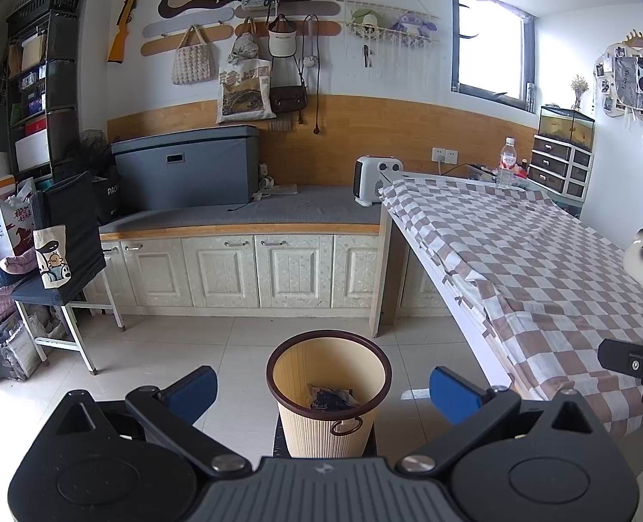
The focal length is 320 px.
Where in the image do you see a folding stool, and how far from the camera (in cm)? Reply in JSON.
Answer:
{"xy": [61, 290], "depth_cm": 94.7}

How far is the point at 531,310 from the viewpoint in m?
0.367

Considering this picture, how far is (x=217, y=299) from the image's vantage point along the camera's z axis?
5.022 ft

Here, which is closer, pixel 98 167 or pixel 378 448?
pixel 378 448

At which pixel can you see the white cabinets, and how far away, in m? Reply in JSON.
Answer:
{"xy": [238, 273], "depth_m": 1.472}

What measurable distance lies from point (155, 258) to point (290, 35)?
136.5 cm

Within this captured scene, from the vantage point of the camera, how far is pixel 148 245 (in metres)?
1.383

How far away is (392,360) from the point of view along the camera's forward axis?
1.323m

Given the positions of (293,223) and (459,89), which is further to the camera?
(459,89)

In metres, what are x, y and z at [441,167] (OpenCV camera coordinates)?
(0.727, -0.586, 1.823)

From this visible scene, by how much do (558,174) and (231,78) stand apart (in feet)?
5.927

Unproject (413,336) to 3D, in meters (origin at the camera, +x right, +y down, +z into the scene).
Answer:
(0.444, 0.355, 1.470)

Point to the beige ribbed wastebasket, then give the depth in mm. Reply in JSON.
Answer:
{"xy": [328, 428], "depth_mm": 517}

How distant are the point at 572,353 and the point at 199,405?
15.42 inches

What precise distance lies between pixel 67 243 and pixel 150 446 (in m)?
1.316

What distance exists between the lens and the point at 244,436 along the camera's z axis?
3.143 feet

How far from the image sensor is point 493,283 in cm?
43.6

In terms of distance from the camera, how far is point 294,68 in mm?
1556

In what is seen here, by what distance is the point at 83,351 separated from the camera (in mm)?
1080

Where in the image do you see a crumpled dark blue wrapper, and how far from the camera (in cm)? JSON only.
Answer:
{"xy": [330, 397], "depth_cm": 72.3}
